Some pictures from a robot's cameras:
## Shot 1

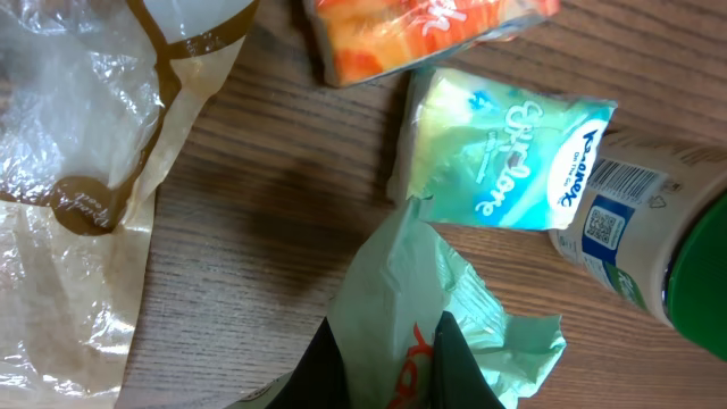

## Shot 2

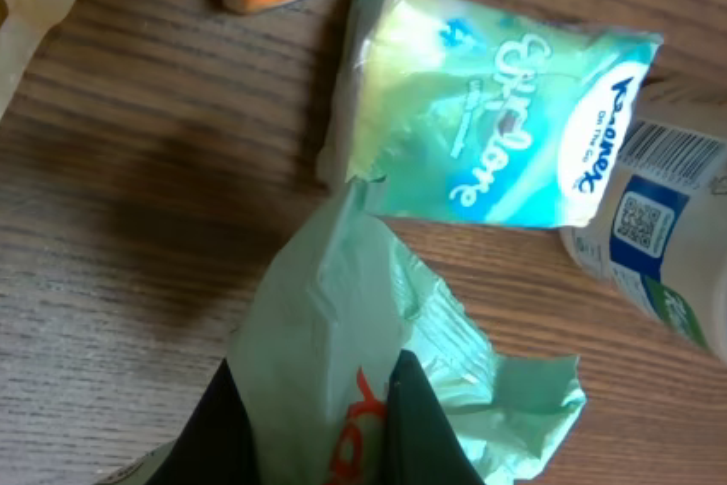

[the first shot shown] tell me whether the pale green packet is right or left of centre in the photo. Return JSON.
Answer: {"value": "right"}
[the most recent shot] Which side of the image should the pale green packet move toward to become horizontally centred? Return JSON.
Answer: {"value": "left"}
